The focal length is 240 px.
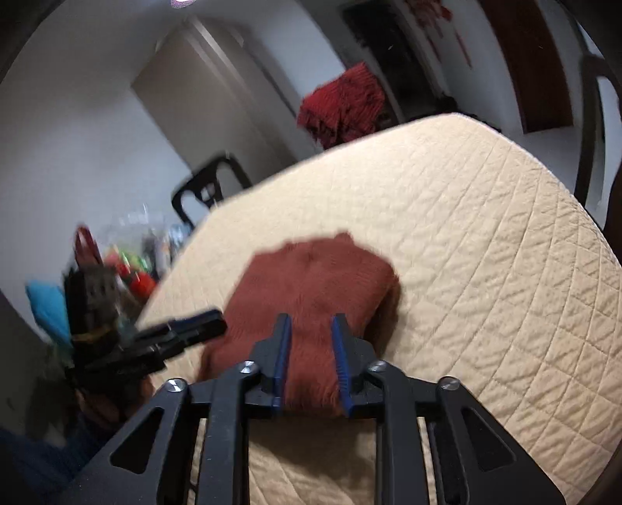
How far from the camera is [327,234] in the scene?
333 millimetres

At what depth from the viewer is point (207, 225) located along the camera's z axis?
76.9 cm

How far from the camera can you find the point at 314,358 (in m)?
0.164

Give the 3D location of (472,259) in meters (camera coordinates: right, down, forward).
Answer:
(0.146, -0.002, 0.179)

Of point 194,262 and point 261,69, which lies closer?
point 194,262

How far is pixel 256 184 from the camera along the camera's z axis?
1300 mm

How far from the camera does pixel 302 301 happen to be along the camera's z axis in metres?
0.211

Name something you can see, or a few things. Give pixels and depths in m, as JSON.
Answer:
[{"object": "garment", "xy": [315, 288], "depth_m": 0.212}]

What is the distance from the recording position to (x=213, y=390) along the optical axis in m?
0.070

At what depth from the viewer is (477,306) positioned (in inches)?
5.89

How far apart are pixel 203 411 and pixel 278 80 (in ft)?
6.027

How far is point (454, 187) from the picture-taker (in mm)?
257

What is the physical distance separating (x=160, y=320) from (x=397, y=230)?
1.638ft

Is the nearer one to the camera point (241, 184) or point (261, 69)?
point (241, 184)

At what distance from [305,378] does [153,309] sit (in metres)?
0.544

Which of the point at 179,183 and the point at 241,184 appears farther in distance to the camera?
the point at 179,183

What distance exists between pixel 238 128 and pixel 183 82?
45.8 centimetres

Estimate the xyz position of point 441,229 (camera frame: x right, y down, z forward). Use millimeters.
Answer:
(140, -34, 225)
